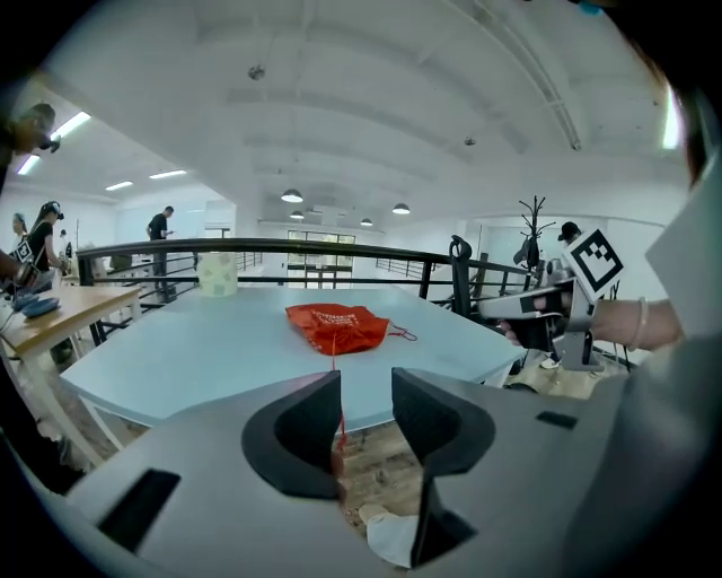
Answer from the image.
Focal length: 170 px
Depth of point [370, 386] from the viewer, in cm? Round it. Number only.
27
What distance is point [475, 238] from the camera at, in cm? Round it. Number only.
443
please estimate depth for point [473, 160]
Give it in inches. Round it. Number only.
120
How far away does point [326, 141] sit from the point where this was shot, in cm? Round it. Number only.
313
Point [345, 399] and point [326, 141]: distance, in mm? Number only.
4567
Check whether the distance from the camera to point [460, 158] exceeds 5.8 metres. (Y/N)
N.
